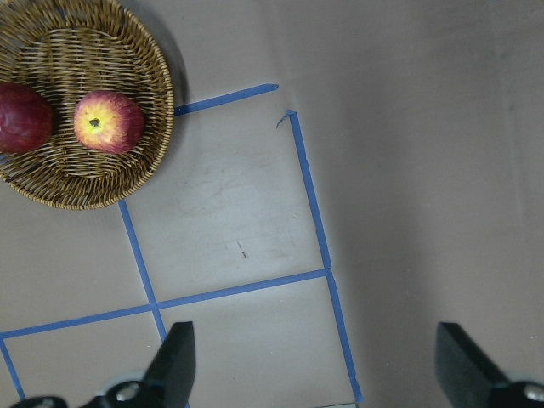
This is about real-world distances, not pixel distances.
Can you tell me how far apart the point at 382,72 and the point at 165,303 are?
1.142 ft

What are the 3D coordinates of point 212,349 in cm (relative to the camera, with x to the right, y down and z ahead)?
(-7.9, 17.3, 47.0)

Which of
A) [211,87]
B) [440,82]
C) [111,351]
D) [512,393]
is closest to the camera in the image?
[512,393]

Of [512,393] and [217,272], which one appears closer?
[512,393]

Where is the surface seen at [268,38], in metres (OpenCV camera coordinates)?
(-0.011, -0.163, 0.393)

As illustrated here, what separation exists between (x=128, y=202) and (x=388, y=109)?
0.978 feet

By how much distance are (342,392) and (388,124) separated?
308 mm

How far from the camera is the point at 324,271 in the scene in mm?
436

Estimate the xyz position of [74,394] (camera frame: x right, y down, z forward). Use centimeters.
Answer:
(-26.1, 24.4, 50.2)

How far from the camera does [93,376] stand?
19.44 inches

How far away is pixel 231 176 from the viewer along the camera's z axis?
430 mm

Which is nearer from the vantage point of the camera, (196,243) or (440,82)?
(440,82)

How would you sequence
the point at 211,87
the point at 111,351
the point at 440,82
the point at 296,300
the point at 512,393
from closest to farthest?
the point at 512,393 → the point at 440,82 → the point at 211,87 → the point at 296,300 → the point at 111,351

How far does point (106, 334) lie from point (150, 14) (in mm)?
369

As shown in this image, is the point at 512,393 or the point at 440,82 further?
the point at 440,82

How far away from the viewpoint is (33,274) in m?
0.472

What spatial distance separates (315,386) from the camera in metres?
0.465

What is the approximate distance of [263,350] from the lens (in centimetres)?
46.3

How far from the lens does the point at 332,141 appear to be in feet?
1.329

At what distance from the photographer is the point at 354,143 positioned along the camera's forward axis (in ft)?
1.321

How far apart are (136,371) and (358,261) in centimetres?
30.2

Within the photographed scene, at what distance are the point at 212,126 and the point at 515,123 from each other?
30.0 cm

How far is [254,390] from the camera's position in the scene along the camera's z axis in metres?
0.475
